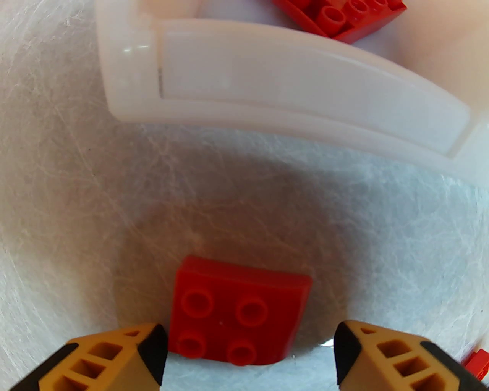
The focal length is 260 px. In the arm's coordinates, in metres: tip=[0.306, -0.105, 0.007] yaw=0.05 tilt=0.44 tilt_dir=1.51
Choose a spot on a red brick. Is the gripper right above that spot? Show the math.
Red brick: at (238, 308)
Where the gripper would land: (229, 323)
Gap right in the picture ≈ 0.002 m
Gap up in the picture ≈ 0.017 m
Picture right, in the arm's axes = (cos(yaw), sin(yaw)) = (cos(0.05), sin(0.05)) = (0.999, 0.050)
Picture up, in the arm's axes = (-sin(yaw), cos(yaw)) = (-0.050, 0.999)
Move = gap right × picture right + gap up × picture up = 0.002 × (0.999, 0.050) + 0.017 × (-0.050, 0.999) = (0.001, 0.017) m
Goal = tip + move = (0.306, -0.105) + (0.001, 0.017) = (0.307, -0.088) m
Length of the move = √(0.001² + 0.017²) = 0.017 m
Lined up (within 0.02 m)? 0.017 < 0.02, so yes
